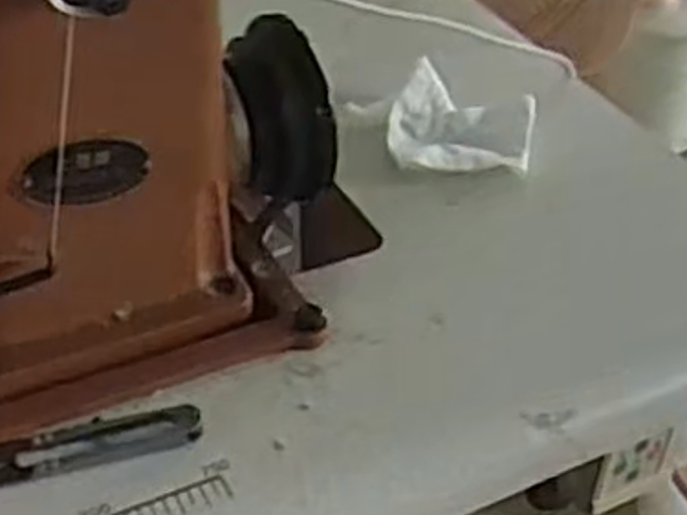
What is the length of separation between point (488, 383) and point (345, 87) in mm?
253

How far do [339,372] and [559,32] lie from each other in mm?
719

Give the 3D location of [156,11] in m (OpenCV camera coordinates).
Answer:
(-0.072, -0.095, 0.438)

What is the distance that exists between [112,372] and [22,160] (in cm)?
10.6

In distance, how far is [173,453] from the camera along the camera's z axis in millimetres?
460

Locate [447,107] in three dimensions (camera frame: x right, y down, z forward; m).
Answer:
(0.062, -0.089, 0.669)

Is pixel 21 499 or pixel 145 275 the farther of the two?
pixel 145 275

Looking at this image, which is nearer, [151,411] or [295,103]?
[151,411]

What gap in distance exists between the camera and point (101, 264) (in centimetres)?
48.8

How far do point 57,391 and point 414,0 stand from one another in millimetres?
437

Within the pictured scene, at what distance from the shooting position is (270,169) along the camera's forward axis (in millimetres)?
545

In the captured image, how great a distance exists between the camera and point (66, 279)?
48.1 cm

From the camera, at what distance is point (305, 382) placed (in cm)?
49.9

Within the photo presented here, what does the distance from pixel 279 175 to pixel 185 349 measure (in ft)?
0.319

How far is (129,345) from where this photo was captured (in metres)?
0.501

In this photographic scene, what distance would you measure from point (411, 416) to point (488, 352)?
0.059m

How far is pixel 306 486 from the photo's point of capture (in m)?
0.459

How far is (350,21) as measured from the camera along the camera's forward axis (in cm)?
78.4

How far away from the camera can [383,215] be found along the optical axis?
0.593 metres

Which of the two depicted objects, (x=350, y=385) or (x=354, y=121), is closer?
(x=350, y=385)

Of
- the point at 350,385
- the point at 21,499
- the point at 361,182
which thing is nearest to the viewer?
the point at 21,499

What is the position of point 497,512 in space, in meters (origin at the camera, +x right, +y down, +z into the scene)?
(0.180, 0.298, 1.318)

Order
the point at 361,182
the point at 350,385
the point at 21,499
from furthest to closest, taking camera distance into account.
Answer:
1. the point at 361,182
2. the point at 350,385
3. the point at 21,499
